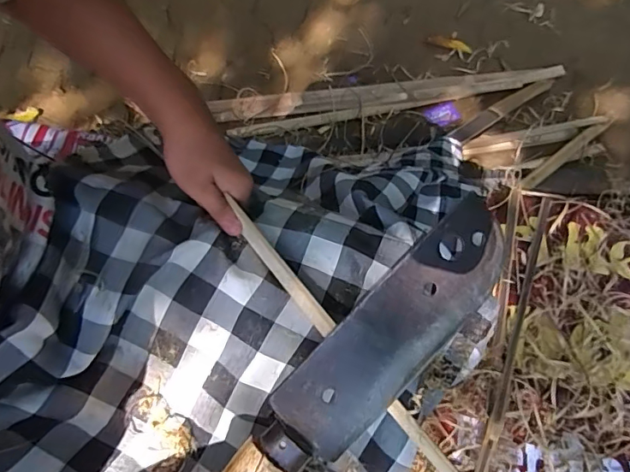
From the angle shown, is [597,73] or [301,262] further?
[597,73]

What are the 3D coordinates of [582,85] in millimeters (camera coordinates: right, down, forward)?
(674, -378, 1219)

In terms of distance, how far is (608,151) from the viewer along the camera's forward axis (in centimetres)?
116.8

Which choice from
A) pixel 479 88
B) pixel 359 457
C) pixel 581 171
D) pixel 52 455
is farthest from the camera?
pixel 479 88

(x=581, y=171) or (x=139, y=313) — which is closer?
(x=139, y=313)

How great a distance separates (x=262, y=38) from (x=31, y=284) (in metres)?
1.125

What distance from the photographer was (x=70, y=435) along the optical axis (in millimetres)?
417

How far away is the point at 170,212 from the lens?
46.0 cm

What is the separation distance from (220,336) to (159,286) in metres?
0.071

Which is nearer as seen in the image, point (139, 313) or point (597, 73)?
point (139, 313)

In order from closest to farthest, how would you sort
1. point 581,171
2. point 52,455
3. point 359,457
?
point 52,455
point 359,457
point 581,171

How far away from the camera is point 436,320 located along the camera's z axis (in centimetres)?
35.5

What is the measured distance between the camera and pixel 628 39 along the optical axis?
4.257 ft

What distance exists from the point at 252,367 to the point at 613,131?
1158 millimetres

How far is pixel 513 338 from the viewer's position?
0.577m

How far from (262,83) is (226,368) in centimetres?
102.6

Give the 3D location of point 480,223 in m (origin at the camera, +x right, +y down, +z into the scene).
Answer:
(0.125, -0.009, 0.366)

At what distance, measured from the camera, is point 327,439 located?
13.27 inches

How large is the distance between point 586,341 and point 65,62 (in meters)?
1.358

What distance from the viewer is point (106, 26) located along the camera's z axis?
38.8 cm

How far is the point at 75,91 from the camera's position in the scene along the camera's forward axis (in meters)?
1.269

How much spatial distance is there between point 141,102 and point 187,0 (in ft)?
3.847

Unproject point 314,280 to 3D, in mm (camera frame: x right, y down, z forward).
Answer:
(0, 39, 420)
